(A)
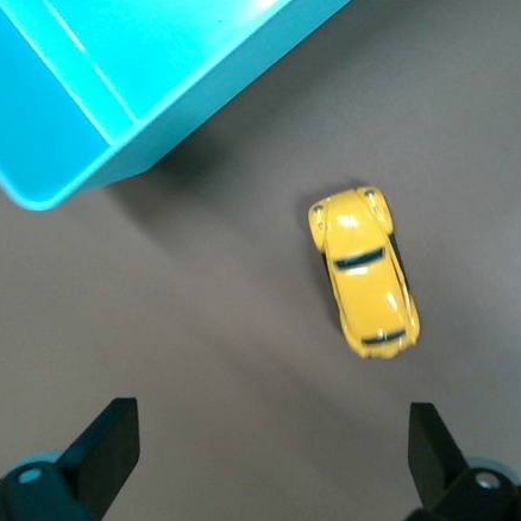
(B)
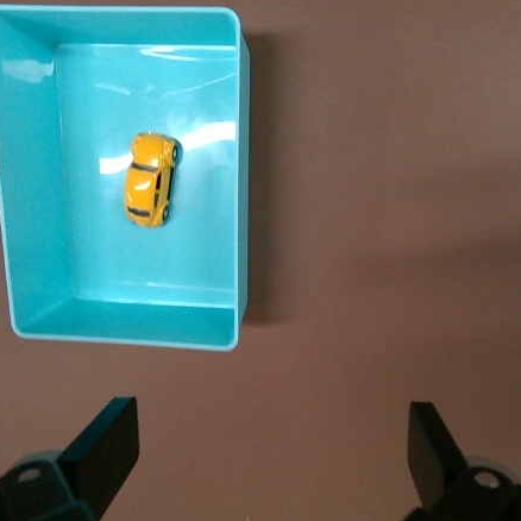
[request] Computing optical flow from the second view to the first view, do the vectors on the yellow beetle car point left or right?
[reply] right
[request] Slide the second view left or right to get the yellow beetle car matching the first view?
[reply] right
